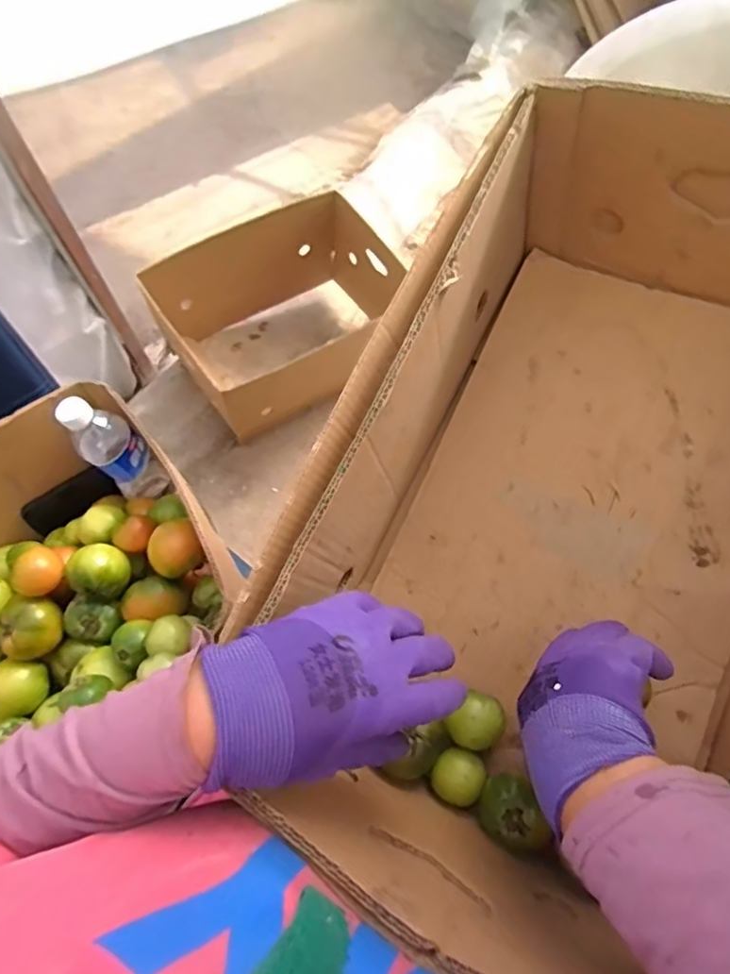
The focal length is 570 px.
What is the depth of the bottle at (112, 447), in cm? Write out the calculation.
Edges: (64, 398), (159, 497)
Actual size: about 15.5 cm
Apparent size = sqrt((159 - 64)^2 + (497 - 398)^2) = 137 px
Depth = focal length * actual size / apparent size = 570 * 15.5 / 137 = 64.5 cm
